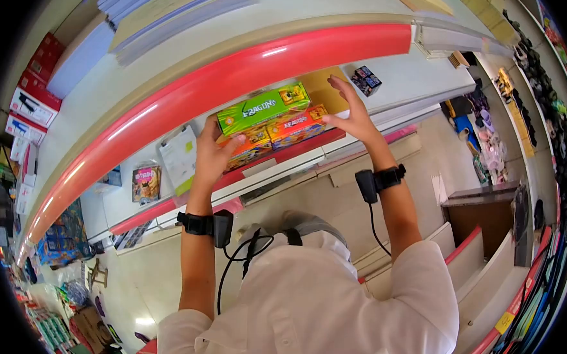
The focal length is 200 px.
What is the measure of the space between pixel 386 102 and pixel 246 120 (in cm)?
70.7

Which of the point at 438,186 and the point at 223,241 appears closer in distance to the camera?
the point at 223,241

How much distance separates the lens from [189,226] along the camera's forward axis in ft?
1.039

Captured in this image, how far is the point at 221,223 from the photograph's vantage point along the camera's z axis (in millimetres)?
328

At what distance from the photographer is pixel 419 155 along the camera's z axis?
1.357 m

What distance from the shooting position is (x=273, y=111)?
294 millimetres

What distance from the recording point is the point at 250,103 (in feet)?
0.947

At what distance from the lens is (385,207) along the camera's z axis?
364mm

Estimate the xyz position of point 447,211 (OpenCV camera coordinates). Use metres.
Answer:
(1.484, 0.332, 1.324)

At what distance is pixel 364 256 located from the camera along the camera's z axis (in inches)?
49.28

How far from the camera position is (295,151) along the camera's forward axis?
536 millimetres

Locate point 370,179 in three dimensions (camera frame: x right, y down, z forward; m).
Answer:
(0.170, 0.005, 0.364)

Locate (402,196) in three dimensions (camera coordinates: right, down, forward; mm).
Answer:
(225, 38, 327)

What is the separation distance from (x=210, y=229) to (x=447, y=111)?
2420 mm

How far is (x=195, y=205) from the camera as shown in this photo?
1.043ft

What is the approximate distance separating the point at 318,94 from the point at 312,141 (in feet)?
0.455

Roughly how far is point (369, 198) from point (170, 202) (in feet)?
1.649

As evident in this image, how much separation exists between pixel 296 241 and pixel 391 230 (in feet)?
0.694

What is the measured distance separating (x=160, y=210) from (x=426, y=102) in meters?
0.999
